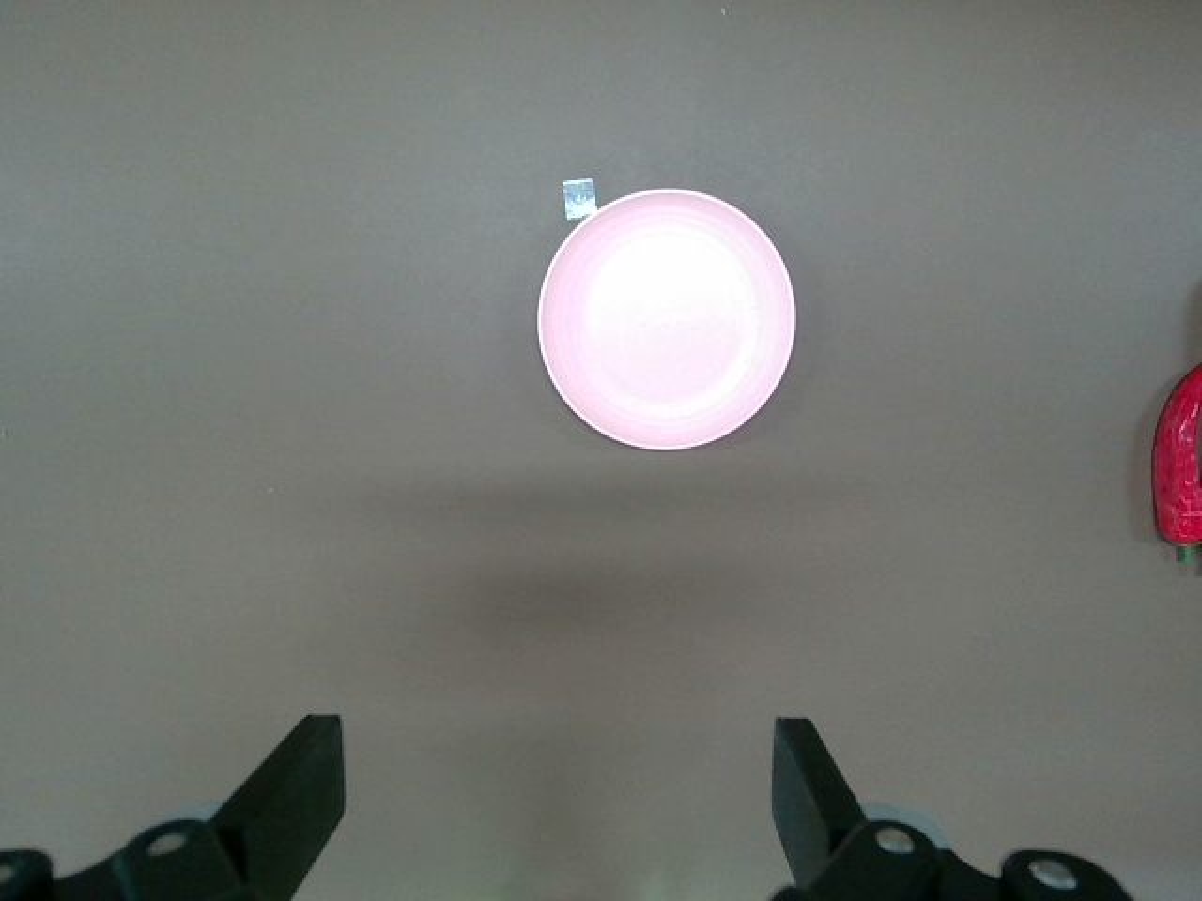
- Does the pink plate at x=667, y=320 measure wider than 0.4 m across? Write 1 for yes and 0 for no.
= 0
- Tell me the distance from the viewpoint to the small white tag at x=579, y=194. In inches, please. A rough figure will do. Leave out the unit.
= 22
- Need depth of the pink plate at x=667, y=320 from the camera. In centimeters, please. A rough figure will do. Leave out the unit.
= 58
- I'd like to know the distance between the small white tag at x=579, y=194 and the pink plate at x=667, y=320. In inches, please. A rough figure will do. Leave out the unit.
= 5
